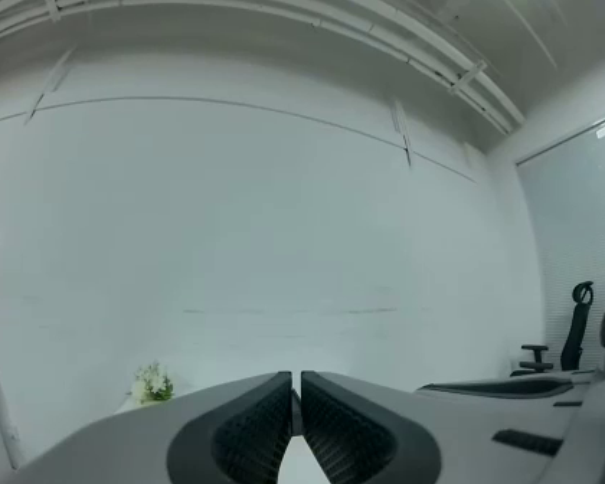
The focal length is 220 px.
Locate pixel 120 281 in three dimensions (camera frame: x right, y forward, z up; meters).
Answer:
(-0.692, 0.667, -0.132)

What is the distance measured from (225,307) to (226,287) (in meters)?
0.08

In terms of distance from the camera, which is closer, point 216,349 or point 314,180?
point 216,349

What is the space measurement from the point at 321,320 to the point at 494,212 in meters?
1.87

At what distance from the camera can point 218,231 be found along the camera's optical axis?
2.739ft

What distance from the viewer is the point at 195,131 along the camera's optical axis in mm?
914

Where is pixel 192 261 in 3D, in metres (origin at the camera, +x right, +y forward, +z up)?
(-0.422, 0.774, -0.068)

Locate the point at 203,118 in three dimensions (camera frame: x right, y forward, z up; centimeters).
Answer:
(-46.7, 94.5, 60.8)

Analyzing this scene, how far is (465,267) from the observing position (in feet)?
4.13

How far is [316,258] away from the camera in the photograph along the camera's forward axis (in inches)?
36.76

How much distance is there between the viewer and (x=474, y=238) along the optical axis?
136.9 centimetres

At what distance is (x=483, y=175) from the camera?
5.496ft

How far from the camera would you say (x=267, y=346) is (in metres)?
0.78

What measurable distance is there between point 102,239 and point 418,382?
5.354 feet

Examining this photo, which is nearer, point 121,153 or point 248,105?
point 121,153

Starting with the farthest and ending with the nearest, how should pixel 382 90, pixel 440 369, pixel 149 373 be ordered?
pixel 382 90 > pixel 440 369 > pixel 149 373

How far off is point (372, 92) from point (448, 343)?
1.74m

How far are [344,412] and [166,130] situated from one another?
1.19m

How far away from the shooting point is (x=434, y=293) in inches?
43.57

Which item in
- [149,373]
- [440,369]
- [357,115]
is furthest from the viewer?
[357,115]

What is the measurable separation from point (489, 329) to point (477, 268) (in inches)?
18.10

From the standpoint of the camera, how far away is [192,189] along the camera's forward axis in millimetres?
844

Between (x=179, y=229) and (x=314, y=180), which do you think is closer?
(x=179, y=229)
